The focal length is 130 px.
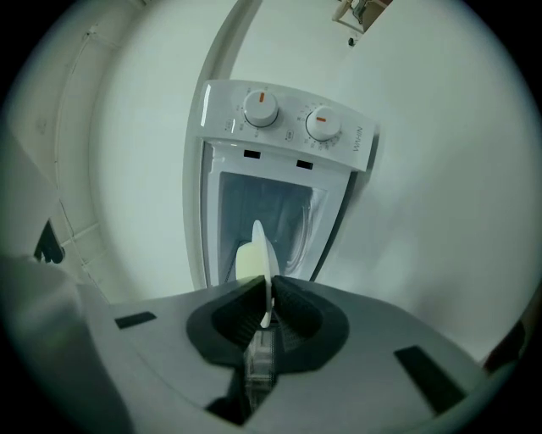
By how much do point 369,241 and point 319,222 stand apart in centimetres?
8.5

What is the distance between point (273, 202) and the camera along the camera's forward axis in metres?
0.46

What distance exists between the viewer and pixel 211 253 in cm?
22.7

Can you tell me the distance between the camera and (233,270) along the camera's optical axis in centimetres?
35.1

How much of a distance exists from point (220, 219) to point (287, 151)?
150mm

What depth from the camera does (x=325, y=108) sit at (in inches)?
4.20

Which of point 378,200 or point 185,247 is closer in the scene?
point 378,200

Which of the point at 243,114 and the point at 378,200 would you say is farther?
the point at 378,200

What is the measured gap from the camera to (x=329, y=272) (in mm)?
231

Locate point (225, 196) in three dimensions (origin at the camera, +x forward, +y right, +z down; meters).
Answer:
(0.212, -0.079, -0.034)

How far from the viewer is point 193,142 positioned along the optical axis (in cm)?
73.3

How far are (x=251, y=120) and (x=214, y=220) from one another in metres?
0.16

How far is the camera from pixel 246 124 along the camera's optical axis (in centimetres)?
12.3

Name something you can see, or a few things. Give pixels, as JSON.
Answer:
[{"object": "food", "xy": [248, 259]}, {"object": "plate", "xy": [264, 250]}]

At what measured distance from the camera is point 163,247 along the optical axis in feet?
3.03

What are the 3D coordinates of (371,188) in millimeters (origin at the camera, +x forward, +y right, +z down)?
(159, 147, -40)

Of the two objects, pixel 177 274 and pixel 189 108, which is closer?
pixel 189 108

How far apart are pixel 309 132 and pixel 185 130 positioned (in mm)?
867
